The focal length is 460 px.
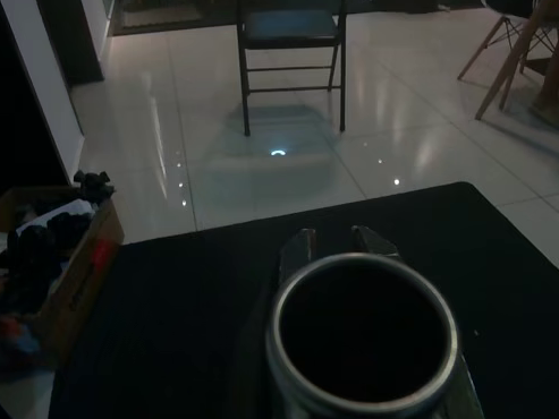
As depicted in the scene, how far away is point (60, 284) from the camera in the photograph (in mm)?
930

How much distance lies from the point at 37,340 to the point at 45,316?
5.0cm

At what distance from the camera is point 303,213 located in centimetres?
126.8

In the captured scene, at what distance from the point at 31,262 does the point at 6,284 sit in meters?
0.07

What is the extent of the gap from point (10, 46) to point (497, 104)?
1602mm

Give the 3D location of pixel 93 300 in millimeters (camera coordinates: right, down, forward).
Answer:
(-418, 206, 1059)

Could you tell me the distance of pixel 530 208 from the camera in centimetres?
124.7

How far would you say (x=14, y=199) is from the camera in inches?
45.86

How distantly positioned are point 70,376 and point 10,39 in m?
0.75

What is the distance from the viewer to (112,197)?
137.7 cm

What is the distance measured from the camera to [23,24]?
3.796ft

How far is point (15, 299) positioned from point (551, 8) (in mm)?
1746

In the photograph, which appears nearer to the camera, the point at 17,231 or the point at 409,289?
the point at 409,289

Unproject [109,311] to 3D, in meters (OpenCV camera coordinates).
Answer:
(-0.377, 0.228, 1.043)

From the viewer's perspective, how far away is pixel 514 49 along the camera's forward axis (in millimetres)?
1483

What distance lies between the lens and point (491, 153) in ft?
4.83

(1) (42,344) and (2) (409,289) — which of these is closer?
(2) (409,289)

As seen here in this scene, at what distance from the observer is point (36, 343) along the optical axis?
89.7 cm

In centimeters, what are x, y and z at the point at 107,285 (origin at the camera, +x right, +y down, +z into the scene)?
(-40.3, 18.0, 110.1)

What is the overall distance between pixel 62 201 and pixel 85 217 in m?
0.11
